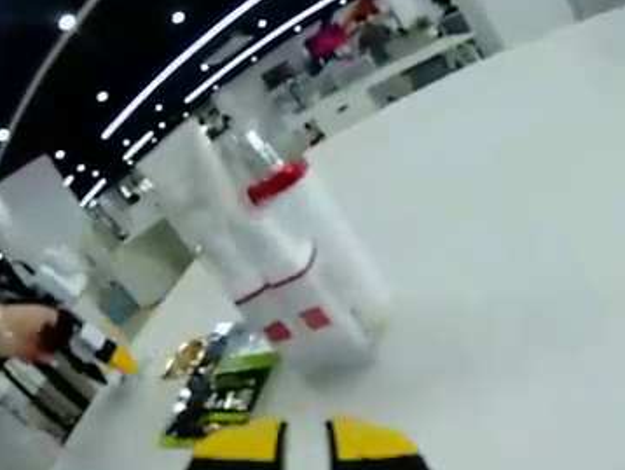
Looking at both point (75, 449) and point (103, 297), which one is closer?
point (75, 449)

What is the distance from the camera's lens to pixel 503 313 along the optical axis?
193mm

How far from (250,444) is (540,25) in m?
2.771

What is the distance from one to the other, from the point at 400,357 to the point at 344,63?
11.956ft

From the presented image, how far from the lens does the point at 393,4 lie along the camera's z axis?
4.551 metres

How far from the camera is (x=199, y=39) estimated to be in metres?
4.169

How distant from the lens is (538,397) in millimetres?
136

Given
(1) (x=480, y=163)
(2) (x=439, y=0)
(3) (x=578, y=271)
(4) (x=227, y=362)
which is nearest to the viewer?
(3) (x=578, y=271)

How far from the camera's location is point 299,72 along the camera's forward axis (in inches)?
206.43

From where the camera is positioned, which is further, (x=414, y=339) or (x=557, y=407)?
(x=414, y=339)

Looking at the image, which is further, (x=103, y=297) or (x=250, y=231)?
(x=103, y=297)

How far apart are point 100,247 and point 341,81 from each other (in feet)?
9.939

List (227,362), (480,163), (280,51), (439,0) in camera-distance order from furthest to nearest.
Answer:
(280,51)
(439,0)
(480,163)
(227,362)

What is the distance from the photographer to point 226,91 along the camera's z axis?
5434 millimetres

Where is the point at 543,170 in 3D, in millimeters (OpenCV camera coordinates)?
(212, -62, 284)

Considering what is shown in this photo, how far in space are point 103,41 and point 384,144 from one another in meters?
3.828

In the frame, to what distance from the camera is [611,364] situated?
120 millimetres

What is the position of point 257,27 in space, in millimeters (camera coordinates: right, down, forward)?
(-832, -3233, 4967)

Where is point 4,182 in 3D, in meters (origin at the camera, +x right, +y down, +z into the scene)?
(-3.590, -0.687, 3.117)

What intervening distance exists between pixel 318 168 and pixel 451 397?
2.243 ft

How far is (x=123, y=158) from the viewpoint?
4963 millimetres

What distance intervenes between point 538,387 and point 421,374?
71 mm

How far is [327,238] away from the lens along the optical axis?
0.217 m
